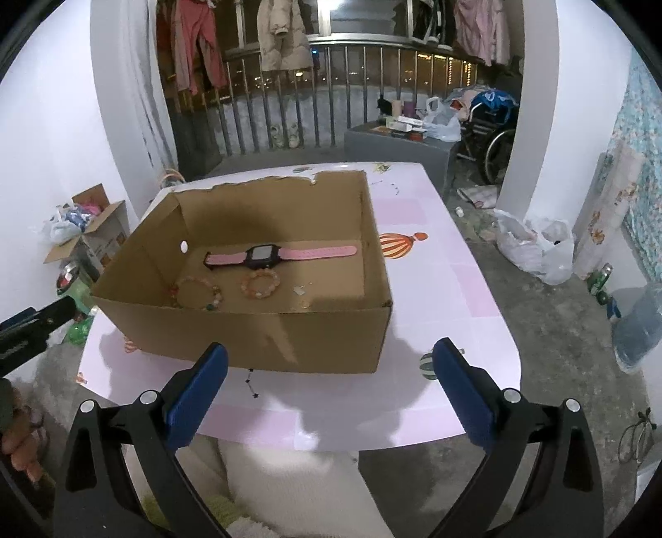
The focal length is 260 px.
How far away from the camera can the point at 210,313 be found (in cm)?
17.1

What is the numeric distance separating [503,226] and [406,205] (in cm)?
94.1

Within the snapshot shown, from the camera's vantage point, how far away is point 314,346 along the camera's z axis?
0.657 feet

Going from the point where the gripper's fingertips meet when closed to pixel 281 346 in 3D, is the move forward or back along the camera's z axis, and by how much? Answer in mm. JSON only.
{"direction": "forward", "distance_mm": 73}

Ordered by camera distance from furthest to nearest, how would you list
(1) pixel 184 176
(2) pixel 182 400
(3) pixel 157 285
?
(1) pixel 184 176 → (3) pixel 157 285 → (2) pixel 182 400

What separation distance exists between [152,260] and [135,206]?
1173mm

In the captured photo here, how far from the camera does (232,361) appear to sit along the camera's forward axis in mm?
234

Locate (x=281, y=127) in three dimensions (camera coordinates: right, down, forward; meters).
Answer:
(-0.424, -1.392, 2.098)

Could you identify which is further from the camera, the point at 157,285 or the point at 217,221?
the point at 217,221

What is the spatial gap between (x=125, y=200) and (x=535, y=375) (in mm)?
2017

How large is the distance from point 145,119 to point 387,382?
160.6 centimetres

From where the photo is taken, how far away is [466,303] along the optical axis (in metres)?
0.30

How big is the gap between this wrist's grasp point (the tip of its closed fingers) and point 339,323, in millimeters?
45

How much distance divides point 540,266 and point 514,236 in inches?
8.00

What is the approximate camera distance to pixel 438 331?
271 mm

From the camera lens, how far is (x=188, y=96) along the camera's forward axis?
1.74 metres

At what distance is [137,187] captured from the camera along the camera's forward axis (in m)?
1.07

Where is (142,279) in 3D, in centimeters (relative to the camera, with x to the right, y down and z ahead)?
(-25.1, 0.7, 28.1)

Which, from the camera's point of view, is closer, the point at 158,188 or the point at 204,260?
the point at 204,260

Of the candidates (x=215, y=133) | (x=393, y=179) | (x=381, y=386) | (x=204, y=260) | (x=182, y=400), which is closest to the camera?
(x=182, y=400)

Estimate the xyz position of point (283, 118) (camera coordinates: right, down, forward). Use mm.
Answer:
(-407, -1457, 2038)

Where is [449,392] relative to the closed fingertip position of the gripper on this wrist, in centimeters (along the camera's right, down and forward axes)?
(4.7, 1.0, -4.5)

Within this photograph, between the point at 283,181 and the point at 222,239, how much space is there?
152 mm

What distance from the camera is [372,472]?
530mm

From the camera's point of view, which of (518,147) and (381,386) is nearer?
(381,386)

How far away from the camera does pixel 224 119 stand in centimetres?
200.6

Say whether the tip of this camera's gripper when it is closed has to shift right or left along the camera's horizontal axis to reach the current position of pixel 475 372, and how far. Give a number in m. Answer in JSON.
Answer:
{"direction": "right", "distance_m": 0.052}
